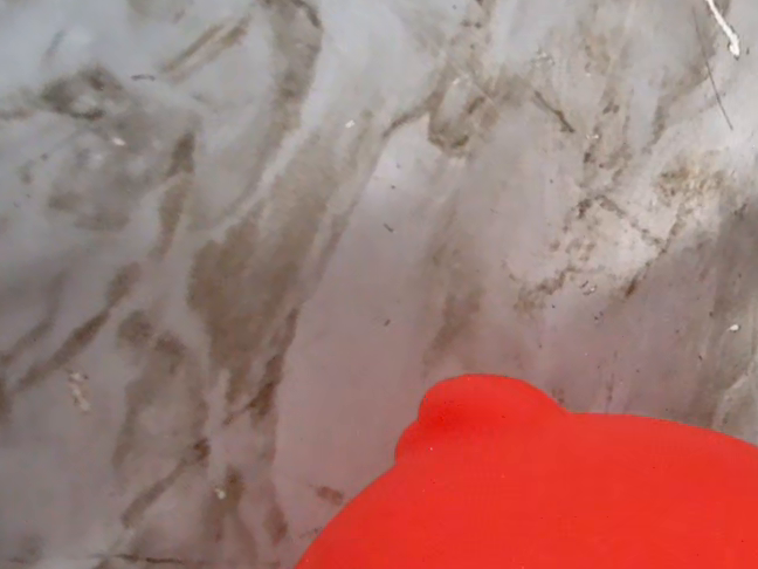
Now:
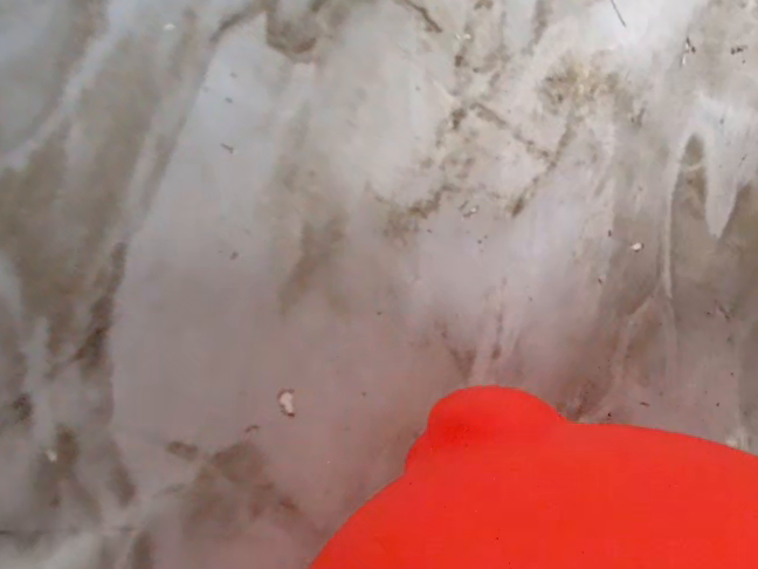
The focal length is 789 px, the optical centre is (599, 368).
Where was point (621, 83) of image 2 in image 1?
[727, 180]
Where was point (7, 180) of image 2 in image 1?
[208, 251]
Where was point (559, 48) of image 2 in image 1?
[674, 148]
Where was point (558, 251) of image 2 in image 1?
[664, 329]
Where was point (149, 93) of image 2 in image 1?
[328, 180]
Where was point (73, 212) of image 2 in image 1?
[258, 280]
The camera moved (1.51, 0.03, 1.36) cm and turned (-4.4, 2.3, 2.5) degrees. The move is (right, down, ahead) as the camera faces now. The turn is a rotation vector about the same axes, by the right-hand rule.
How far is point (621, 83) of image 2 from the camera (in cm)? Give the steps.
Match in image 1: (727, 180)
Lens distortion: small, but non-square pixels can throw off triangulation
Depth by eye ≈ 16.3 cm
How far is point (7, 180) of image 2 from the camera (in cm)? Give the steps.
Match in image 1: (208, 251)
Lens distortion: small, but non-square pixels can throw off triangulation
Depth by eye ≈ 12.0 cm
